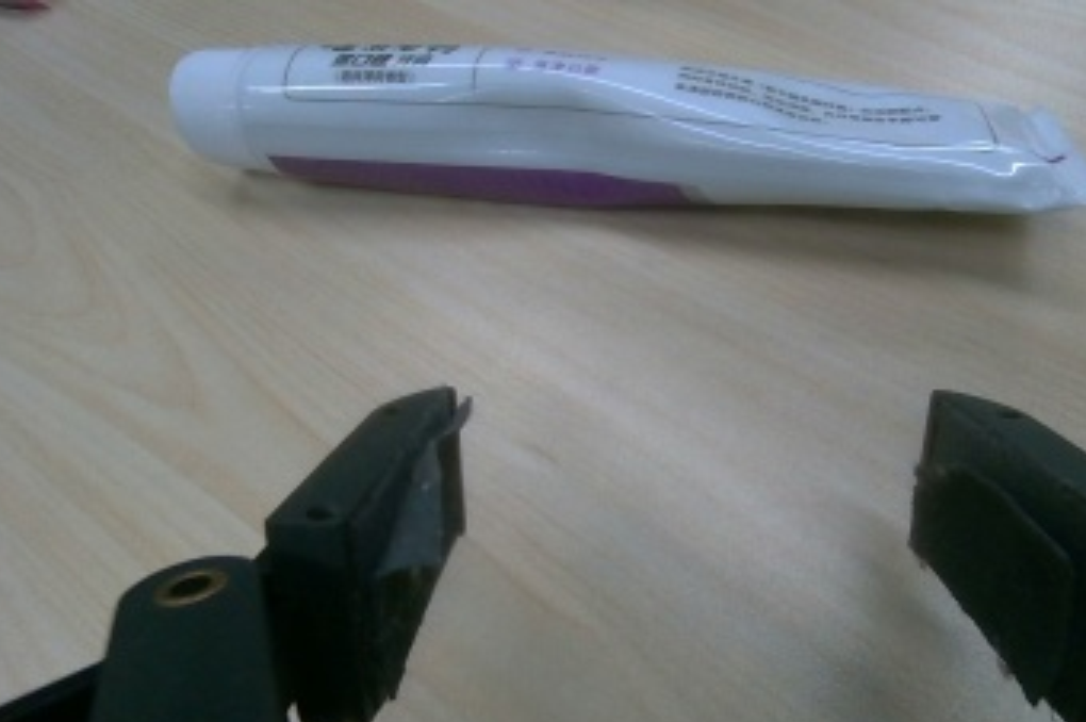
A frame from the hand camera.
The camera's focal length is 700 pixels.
Which way must the white cap at pixel (206, 81) move to be centred horizontally in the photo, right or left?
Right.
Which way, left or right, should the white cap at pixel (206, 81) be dragged across the image to reach the toothpaste tube?
Right.
Would the gripper, opening to 0.014 metres, be wide enough for the toothpaste tube? Return a boolean.
False
